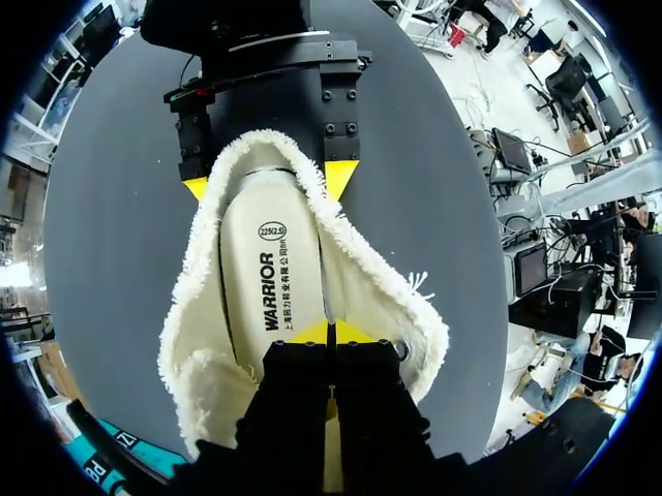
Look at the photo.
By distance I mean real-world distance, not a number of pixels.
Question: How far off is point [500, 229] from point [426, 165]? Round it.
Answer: 1.02 meters

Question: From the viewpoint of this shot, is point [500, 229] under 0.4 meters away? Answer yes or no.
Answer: No

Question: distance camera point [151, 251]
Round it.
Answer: 0.14 meters

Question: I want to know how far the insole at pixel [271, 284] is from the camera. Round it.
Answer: 0.13 meters

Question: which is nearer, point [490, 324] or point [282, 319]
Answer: Point [282, 319]

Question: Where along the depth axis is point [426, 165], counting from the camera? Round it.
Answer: 0.17 meters

